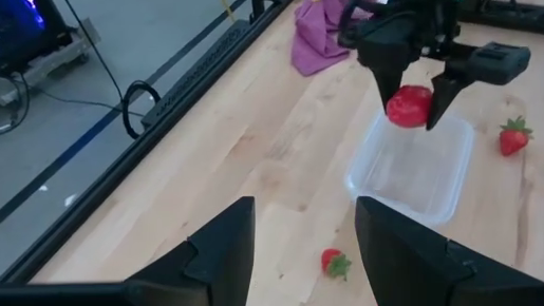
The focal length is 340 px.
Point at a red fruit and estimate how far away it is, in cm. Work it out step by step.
Pixel: (407, 109)
Endpoints: (386, 106), (430, 106)
Size in pixels = 430 - 386 = 44 px
True size ≈ 4.4 cm
Depth = focal length × true size / size in pixels = 340 × 4.4 / 44 = 34.0 cm
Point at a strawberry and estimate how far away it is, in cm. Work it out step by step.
Pixel: (514, 135)
Endpoints: (505, 125), (521, 149)
Size in pixels = √((521 - 505)² + (149 - 125)²) = 29 px
True size ≈ 3.7 cm
Depth = focal length × true size / size in pixels = 340 × 3.7 / 29 = 43.4 cm
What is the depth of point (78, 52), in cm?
207.8
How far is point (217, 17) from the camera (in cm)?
244.2
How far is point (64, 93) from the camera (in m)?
2.036
